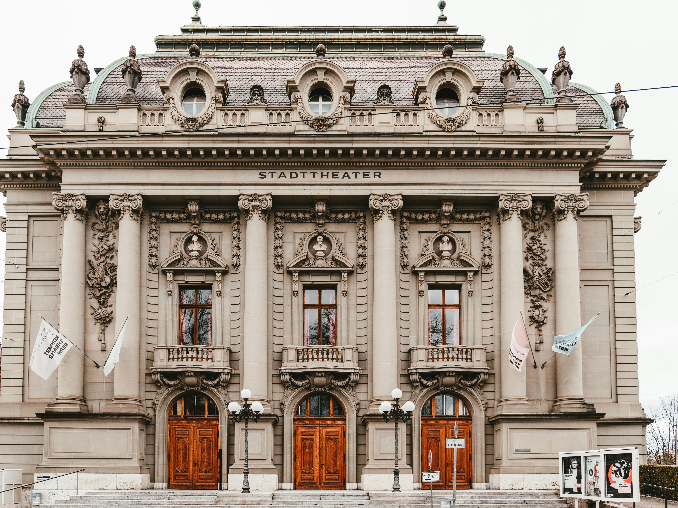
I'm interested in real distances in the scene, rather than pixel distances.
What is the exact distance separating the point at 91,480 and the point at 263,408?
6.67 m

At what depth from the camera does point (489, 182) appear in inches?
1296

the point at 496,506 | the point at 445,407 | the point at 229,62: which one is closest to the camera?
the point at 496,506

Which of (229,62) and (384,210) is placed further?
(229,62)

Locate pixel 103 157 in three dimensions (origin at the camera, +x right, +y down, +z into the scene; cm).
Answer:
(-931, -381, 3259)

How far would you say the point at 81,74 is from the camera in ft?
113

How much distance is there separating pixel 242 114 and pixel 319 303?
822 cm

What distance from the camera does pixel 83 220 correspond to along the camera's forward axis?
3264 cm

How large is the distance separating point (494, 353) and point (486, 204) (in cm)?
601

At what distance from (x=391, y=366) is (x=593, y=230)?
35.0 feet

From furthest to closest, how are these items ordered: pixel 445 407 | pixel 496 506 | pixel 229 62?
1. pixel 229 62
2. pixel 445 407
3. pixel 496 506

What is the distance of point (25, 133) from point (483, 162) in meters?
19.1

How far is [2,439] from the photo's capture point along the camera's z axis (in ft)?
106

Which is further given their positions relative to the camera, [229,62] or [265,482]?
[229,62]

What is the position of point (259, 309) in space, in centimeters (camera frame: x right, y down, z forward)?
(-306, 214, 3173)

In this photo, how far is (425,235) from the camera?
1325 inches

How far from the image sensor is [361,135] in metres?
32.2

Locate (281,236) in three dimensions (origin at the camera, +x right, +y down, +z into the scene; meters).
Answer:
(-2.30, -0.70, 33.29)

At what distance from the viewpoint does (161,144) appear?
32272mm

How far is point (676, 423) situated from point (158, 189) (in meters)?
58.7

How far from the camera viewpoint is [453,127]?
32957mm

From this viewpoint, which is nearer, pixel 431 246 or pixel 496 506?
pixel 496 506

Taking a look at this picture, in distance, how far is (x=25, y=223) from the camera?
3427 cm
